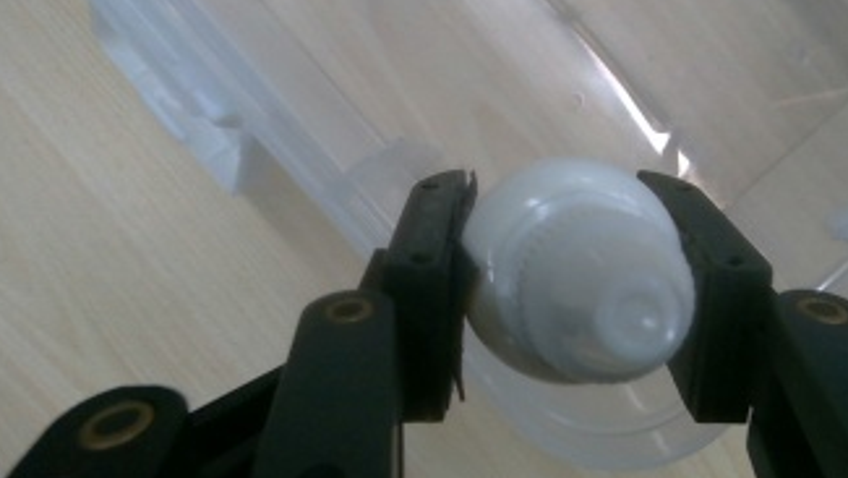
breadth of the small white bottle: 29 mm
